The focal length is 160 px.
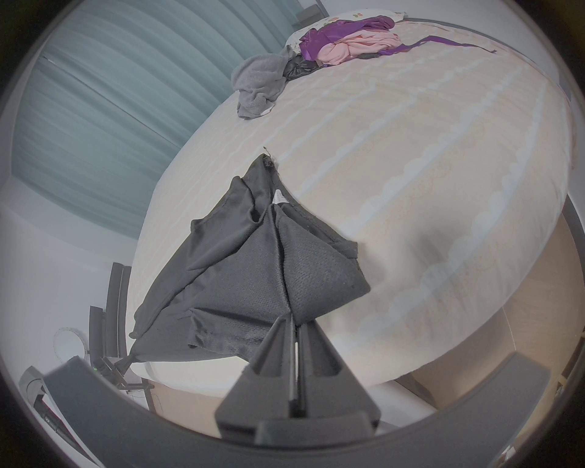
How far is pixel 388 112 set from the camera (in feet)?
0.490

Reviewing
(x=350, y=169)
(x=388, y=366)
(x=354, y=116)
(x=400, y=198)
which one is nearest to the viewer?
(x=388, y=366)

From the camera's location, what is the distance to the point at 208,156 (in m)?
0.422

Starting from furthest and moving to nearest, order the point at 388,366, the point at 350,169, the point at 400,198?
the point at 350,169
the point at 400,198
the point at 388,366

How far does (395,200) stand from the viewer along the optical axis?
0.392 ft

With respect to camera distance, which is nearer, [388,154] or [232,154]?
[388,154]

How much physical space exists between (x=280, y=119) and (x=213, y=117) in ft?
2.652

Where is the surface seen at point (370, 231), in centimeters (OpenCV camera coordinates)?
(6.5, -0.2, 12.3)

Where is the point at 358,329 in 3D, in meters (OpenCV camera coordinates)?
(0.049, 0.071, 0.102)

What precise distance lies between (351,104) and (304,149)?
108mm

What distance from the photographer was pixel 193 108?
1.015m

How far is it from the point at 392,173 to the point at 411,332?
0.437 ft

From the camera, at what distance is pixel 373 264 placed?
0.114m

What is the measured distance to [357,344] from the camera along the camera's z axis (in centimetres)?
9.8

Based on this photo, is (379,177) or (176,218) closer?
(379,177)

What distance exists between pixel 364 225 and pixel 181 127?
1.729 m

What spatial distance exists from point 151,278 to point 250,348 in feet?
1.571

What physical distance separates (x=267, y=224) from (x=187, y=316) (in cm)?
18.4

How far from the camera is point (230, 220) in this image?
0.691ft

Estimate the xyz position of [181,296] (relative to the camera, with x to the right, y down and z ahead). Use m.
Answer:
(-0.182, 0.103, 0.218)

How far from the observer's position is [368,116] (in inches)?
6.46

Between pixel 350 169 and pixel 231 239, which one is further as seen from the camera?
pixel 231 239

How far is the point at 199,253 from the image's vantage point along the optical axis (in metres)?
0.219
